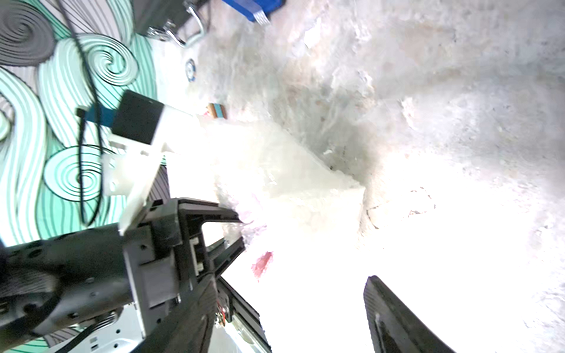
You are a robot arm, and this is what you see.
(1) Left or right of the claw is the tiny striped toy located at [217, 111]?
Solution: left
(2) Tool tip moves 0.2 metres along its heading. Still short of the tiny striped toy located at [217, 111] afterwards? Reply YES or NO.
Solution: YES.
